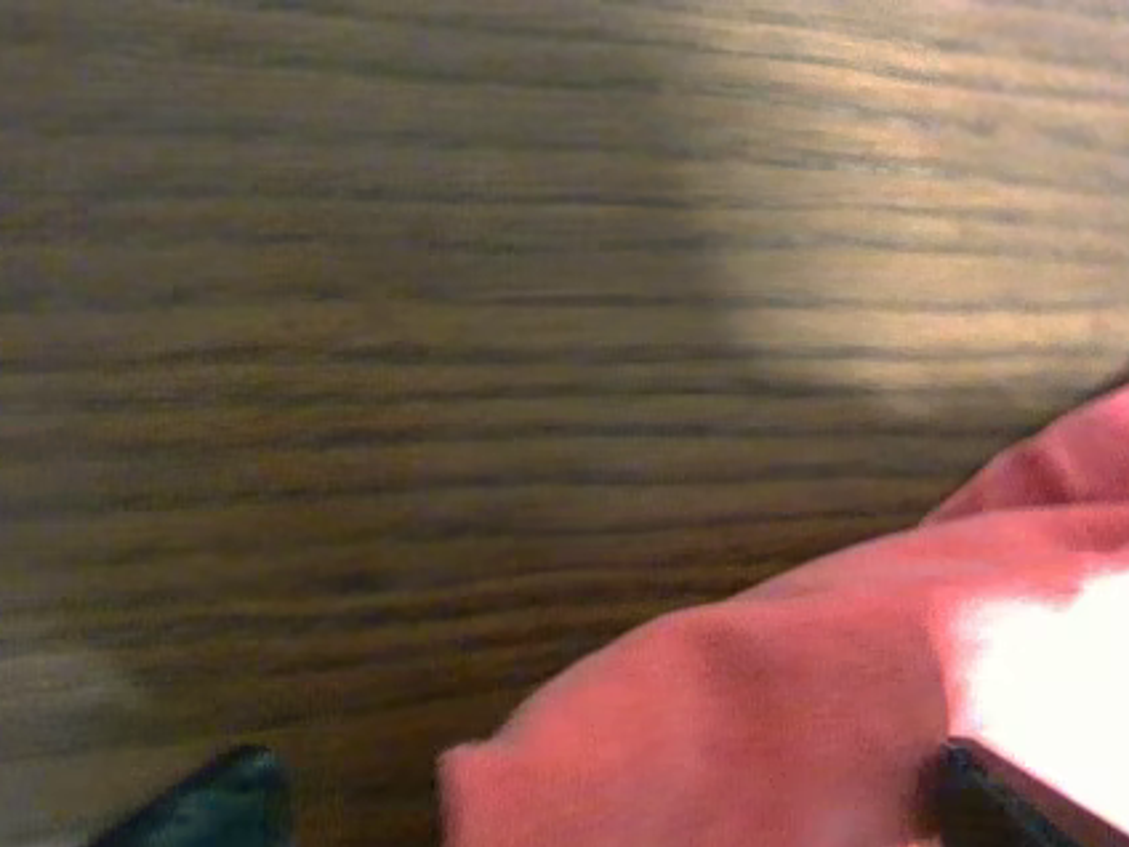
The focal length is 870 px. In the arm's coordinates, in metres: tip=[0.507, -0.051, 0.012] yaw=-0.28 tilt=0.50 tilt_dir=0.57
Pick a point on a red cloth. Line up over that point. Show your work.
Red cloth: at (733, 773)
Spot straight below the gripper: (596, 787)
Error right in the image ≈ 0.010 m
Error up in the image ≈ 0.005 m
Image right, in the arm's axes = (cos(yaw), sin(yaw)) = (cos(-0.28), sin(-0.28)) = (0.961, -0.276)
Image up, in the arm's axes = (-sin(yaw), cos(yaw)) = (0.276, 0.961)
Move = error right · image right + error up · image up = 0.010 · (0.961, -0.276) + 0.005 · (0.276, 0.961) = (0.011, 0.002) m
Target = tip + move = (0.507, -0.051) + (0.011, 0.002) = (0.518, -0.049) m
Distance to move = √(0.011² + 0.002²) = 0.011 m
Lined up before the move (within 0.02 m)? 0.011 < 0.02, so yes
